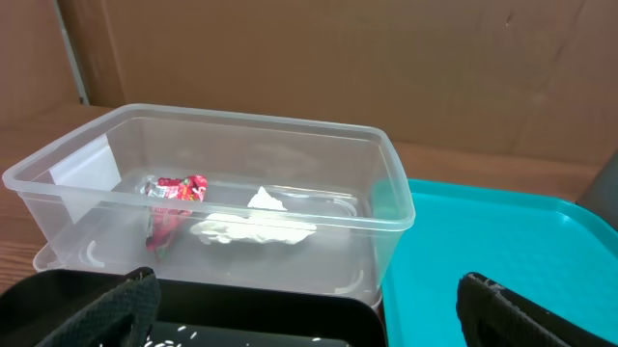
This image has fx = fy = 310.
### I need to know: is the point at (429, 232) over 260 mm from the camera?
Yes.

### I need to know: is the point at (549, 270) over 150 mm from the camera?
Yes.

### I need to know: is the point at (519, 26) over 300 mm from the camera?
Yes.

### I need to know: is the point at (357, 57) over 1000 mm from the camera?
No.

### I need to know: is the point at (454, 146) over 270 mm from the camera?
Yes.

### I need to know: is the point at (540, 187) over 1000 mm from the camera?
No.

